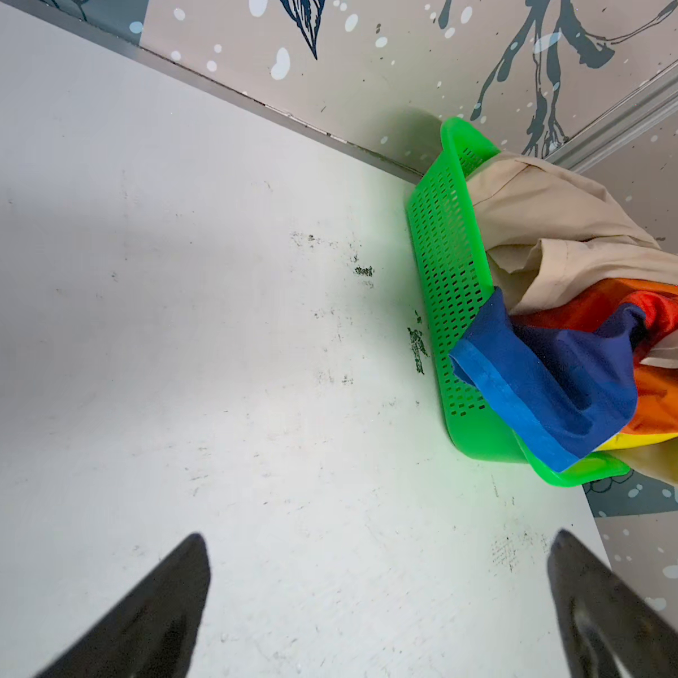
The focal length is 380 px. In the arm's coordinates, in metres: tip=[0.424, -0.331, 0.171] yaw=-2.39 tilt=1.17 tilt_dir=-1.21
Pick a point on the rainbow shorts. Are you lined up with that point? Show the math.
Rainbow shorts: at (553, 376)
Spot straight below the gripper: (166, 570)
Offset right in the picture ≈ 0.177 m
Offset up in the picture ≈ 0.106 m
Picture right, in the arm's axes = (cos(yaw), sin(yaw)) = (cos(-2.39), sin(-2.39)) = (-0.731, -0.683)
Picture up, in the arm's axes = (-sin(yaw), cos(yaw)) = (0.683, -0.731)
Move = offset right × picture right + offset up × picture up = 0.177 × (-0.731, -0.683) + 0.106 × (0.683, -0.731) = (-0.057, -0.198) m
New position = tip + move = (0.424, -0.331) + (-0.057, -0.198) = (0.367, -0.529) m
Length of the move = √((-0.057)² + (-0.198)²) = 0.206 m
Lined up (within 0.02 m)? 0.206 ≥ 0.02, so no
